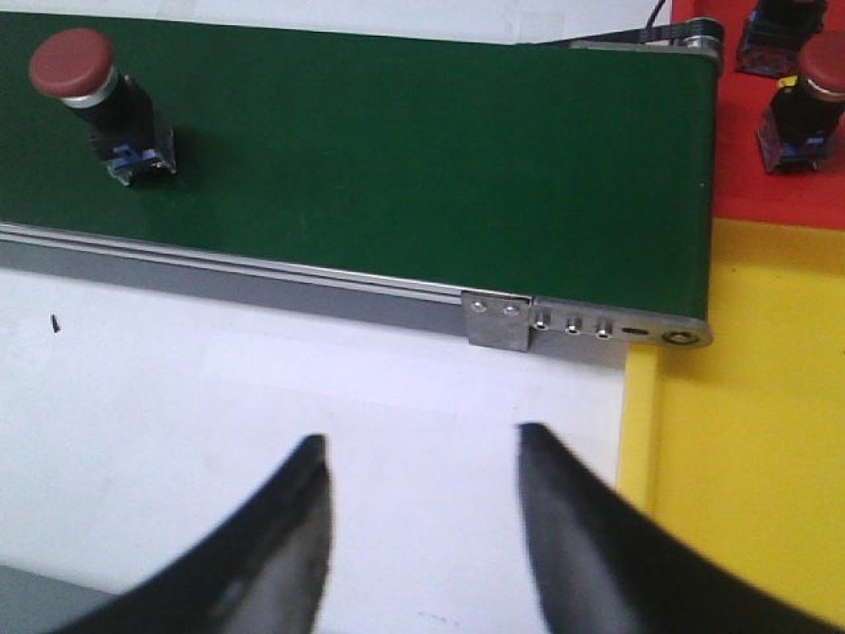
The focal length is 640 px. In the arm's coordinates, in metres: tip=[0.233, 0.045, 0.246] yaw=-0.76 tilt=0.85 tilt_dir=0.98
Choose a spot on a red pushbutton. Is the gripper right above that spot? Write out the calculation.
Red pushbutton: pixel (71, 65)
Where the gripper would land: (518, 576)
Offset right in the picture ≈ -0.166 m
Offset up in the picture ≈ 0.204 m
Picture right, in the arm's axes = (cos(yaw), sin(yaw)) = (cos(-0.76), sin(-0.76)) = (0.725, -0.689)
Picture up, in the arm's axes = (-sin(yaw), cos(yaw)) = (0.689, 0.725)
Move = offset right * picture right + offset up * picture up = -0.166 * (0.725, -0.689) + 0.204 * (0.689, 0.725) = (0.020, 0.262) m
Target = tip + move = (0.233, 0.045) + (0.020, 0.262) = (0.253, 0.307) m
Distance to move = sqrt(0.020^2 + 0.262^2) = 0.263 m
Lined up (within 0.02 m)? 0.263 >= 0.02, so no
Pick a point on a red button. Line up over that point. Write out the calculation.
Red button: pixel (823, 53)
Where the gripper would land: (518, 576)
Offset right in the picture ≈ 0.173 m
Offset up in the picture ≈ 0.221 m
Picture right, in the arm's axes = (cos(yaw), sin(yaw)) = (cos(-0.76), sin(-0.76)) = (0.725, -0.689)
Picture up, in the arm's axes = (-sin(yaw), cos(yaw)) = (0.689, 0.725)
Move = offset right * picture right + offset up * picture up = 0.173 * (0.725, -0.689) + 0.221 * (0.689, 0.725) = (0.278, 0.041) m
Target = tip + move = (0.233, 0.045) + (0.278, 0.041) = (0.511, 0.086) m
Distance to move = sqrt(0.278^2 + 0.041^2) = 0.281 m
Lined up before moving (within 0.02 m)? 0.281 >= 0.02, so no
